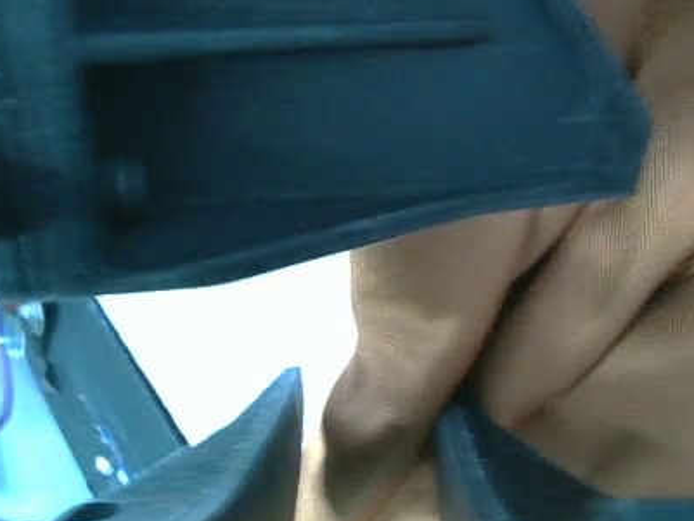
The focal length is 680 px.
[INFO] the point at column 362, row 449 range from camera: 14 centimetres
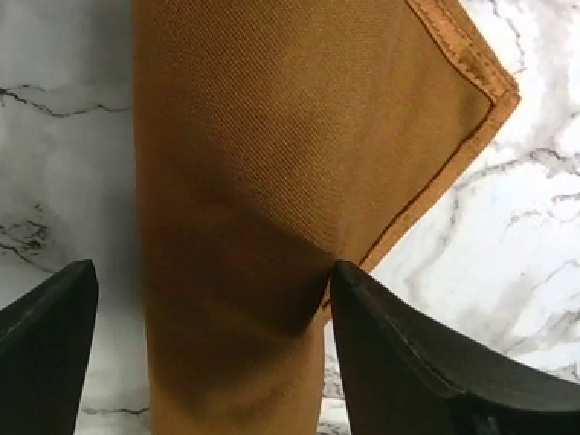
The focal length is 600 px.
[INFO] the point at column 139, row 52 range from camera: 12 centimetres
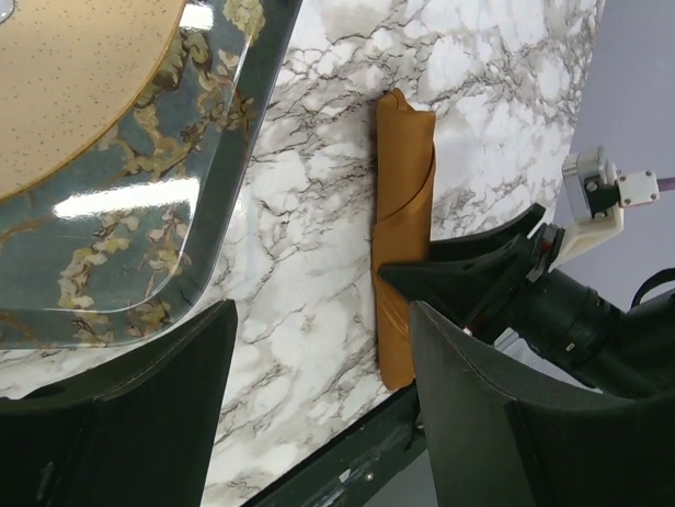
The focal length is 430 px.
[INFO] the point at column 655, row 192 range from camera: 24 centimetres
